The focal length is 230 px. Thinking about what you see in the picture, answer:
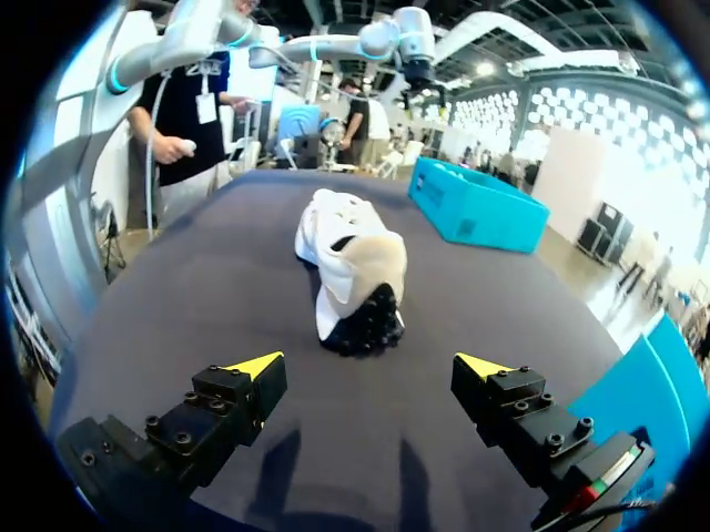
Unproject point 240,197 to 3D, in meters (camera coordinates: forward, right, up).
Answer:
(0.556, -0.364, 0.209)

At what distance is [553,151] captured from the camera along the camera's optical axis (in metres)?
4.003

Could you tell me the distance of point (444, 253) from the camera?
448 mm

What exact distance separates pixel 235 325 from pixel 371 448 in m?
0.189

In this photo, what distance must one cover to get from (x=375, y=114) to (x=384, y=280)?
2.826 meters

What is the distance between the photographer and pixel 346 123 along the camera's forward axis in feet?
8.244

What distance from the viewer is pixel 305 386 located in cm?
18.8

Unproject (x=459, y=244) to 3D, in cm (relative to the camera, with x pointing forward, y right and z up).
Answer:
(49.4, 20.0, 6.3)

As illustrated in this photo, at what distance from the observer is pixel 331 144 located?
2780 millimetres

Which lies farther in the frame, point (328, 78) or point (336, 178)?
point (328, 78)

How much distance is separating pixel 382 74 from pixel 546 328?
7.376 meters

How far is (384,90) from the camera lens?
520.8 cm

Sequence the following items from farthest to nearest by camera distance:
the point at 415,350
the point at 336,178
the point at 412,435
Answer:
the point at 336,178, the point at 415,350, the point at 412,435

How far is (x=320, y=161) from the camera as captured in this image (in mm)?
2575

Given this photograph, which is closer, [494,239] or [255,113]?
[494,239]

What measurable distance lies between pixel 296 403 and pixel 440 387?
13.8cm

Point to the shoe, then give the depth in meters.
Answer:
(350, 272), 0.191 meters

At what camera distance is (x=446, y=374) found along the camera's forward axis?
0.219 metres
